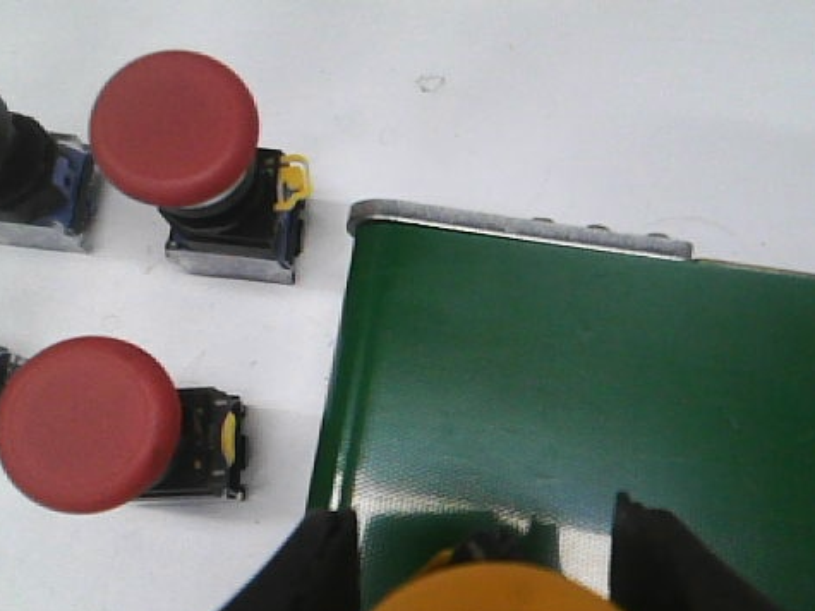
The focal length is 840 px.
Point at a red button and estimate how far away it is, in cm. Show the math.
Position in the image: (88, 424)
Opposite edges: (50, 349), (126, 501)
Size in the image = √((126 − 50)² + (501 − 349)²) = 170 px
True size ≈ 3.6 cm
Depth = focal length × true size ÷ size in the image = 840 × 3.6 ÷ 170 = 17.8 cm
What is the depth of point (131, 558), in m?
0.246
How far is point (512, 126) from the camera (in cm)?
27.8
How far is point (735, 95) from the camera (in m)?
0.282
